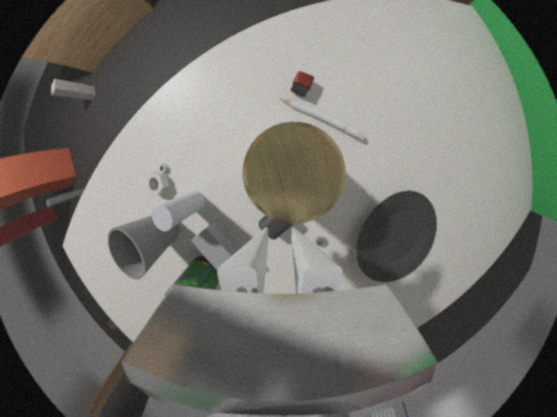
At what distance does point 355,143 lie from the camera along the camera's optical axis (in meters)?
0.216

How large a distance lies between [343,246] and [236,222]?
0.515 feet

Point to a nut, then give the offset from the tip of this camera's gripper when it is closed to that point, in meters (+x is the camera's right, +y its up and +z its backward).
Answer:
(321,243), offset (0.059, -0.025, -0.086)

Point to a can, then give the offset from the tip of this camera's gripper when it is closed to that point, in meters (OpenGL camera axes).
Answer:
[293, 172], offset (0.009, 0.049, 0.042)

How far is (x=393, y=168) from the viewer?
0.220m

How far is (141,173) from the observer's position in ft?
0.788

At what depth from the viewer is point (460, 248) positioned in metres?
0.247

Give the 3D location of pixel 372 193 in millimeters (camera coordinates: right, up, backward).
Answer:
(128, 21, -232)

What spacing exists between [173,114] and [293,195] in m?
0.225

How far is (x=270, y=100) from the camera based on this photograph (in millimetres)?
207

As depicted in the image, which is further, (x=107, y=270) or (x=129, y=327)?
(x=129, y=327)

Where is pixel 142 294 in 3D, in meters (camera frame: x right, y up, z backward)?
(-0.316, -0.199, -0.316)

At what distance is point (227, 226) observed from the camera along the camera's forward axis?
0.837 feet

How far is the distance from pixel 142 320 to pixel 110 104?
1607 millimetres

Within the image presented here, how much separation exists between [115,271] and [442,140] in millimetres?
717

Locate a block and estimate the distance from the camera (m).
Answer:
[216,243], 0.221 m

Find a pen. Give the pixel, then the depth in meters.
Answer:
(325, 118), 0.202 meters

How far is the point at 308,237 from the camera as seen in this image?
0.253m

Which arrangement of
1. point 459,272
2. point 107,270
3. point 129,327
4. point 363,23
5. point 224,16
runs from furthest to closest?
point 224,16 → point 129,327 → point 107,270 → point 459,272 → point 363,23

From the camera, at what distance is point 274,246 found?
259mm

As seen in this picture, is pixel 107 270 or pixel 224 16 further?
pixel 224 16

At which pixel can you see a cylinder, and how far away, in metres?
(177, 210), 0.178 metres

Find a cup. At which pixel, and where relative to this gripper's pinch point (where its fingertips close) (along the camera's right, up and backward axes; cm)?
(144, 242), offset (-15.4, -1.5, -0.7)
